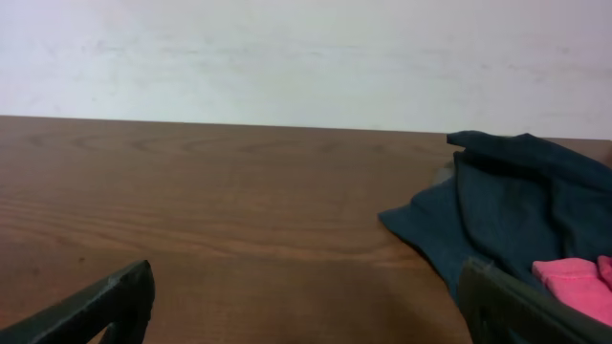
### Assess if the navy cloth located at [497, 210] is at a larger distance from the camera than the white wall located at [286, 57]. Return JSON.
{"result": false}

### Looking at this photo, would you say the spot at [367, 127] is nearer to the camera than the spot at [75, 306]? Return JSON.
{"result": false}

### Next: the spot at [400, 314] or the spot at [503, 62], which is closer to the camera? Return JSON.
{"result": "spot at [400, 314]"}

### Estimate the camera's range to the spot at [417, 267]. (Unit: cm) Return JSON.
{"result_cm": 31.3}

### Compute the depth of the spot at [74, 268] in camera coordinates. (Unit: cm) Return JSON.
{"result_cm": 30.3}

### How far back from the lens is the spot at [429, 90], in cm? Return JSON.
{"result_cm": 55.3}

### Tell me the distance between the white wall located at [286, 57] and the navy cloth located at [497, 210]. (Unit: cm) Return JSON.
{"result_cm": 39.7}

